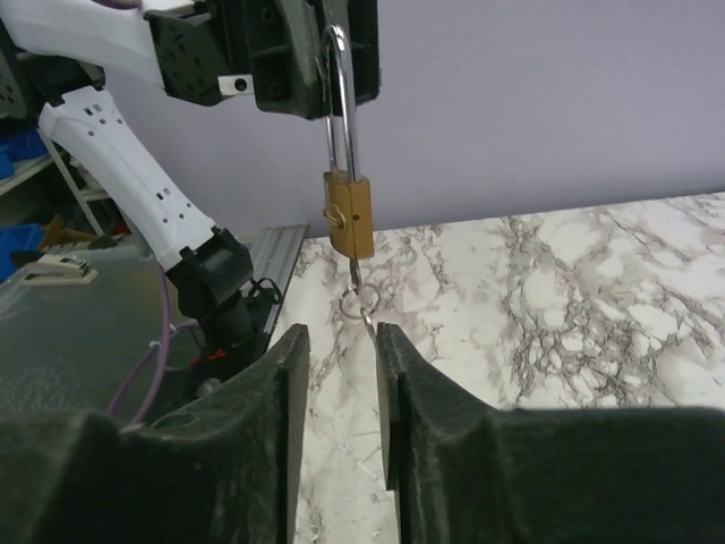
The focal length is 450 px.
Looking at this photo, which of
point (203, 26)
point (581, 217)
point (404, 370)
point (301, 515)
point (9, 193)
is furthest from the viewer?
point (9, 193)

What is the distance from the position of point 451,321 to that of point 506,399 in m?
0.129

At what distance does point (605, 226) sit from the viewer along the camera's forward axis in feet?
2.133

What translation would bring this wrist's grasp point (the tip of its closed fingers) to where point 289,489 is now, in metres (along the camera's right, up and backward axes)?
(-0.009, -0.028, 0.053)

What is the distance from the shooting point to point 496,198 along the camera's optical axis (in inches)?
29.13

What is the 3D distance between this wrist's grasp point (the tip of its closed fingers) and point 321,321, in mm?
445

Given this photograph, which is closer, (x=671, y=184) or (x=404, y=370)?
(x=404, y=370)

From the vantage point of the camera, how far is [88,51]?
1.175ft

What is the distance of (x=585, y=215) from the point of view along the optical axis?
68.2 cm

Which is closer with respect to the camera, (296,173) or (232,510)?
(232,510)

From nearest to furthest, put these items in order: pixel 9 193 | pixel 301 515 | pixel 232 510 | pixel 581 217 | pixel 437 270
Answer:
pixel 232 510 < pixel 301 515 < pixel 437 270 < pixel 581 217 < pixel 9 193

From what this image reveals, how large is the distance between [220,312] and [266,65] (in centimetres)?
37.4

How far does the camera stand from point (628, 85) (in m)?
0.622

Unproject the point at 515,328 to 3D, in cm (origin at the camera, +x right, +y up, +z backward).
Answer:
(17.6, -6.3, -51.6)

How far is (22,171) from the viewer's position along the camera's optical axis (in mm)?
2118

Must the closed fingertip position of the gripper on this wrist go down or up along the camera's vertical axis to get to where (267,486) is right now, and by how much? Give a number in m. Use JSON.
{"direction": "down", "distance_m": 0.018}

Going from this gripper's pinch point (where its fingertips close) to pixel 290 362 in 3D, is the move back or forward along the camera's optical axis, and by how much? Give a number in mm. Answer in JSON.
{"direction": "back", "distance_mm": 44}

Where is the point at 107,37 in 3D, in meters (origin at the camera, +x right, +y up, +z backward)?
(-0.198, 0.181, -0.338)

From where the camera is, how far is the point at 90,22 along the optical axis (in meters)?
0.339

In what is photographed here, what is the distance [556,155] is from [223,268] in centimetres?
52.6

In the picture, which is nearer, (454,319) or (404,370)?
(404,370)

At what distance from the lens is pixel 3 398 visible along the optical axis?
22.20 inches

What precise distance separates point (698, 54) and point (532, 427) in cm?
77.2

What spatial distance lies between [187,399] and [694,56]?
31.01 inches

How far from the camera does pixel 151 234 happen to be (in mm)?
465

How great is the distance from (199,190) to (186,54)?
1.681ft

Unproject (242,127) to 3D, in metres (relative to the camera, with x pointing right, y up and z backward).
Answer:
(-0.194, 0.233, -0.708)
